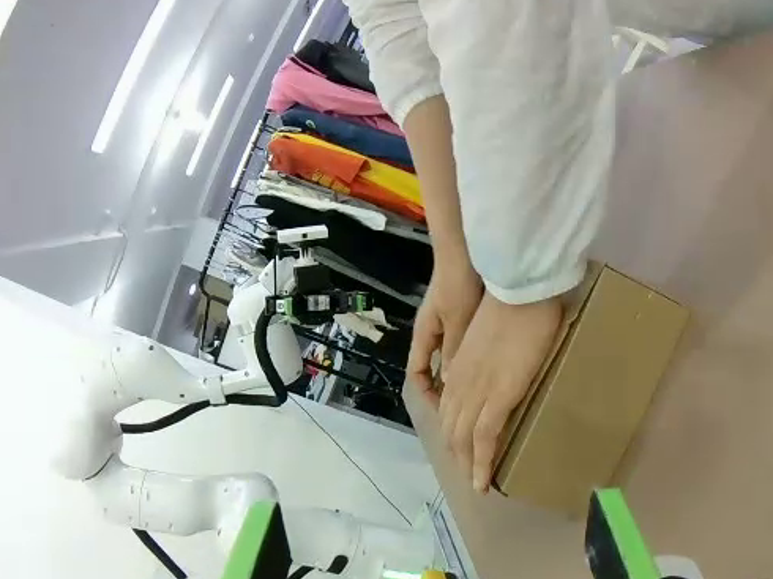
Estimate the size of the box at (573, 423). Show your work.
Physical span ≈ 17.8 cm
Endpoints: (536, 501), (641, 284)
Span in the image = sqrt((641 - 536)^2 + (501 - 284)^2) = 241 px
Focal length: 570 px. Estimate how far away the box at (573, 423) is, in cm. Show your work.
Depth = focal length * physical span / span in the image = 570 * 17.8 / 241 = 42.1 cm
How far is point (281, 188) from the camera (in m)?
1.959
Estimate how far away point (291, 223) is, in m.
2.039
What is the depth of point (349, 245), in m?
2.045
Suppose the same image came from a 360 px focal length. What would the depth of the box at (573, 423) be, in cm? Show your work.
Depth = focal length * physical span / span in the image = 360 * 17.8 / 241 = 26.6 cm
